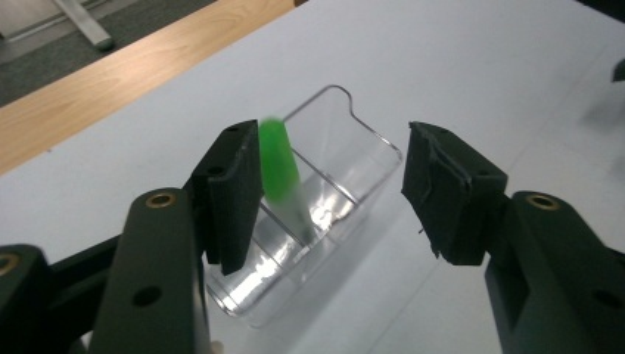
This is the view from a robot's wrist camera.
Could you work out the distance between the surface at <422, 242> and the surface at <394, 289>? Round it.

distance from the surface at <422, 242> to the surface at <394, 289> is roughly 4 cm

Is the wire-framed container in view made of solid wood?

No, it's clear with metal wires.

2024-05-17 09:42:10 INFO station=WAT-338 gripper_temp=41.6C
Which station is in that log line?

The station in the log line is WAT-338.

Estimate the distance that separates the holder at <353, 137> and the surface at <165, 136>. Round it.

distance from the holder at <353, 137> to the surface at <165, 136> is roughly 17 cm

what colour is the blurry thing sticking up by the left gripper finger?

Bright green

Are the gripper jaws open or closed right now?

The gripper jaws are open.

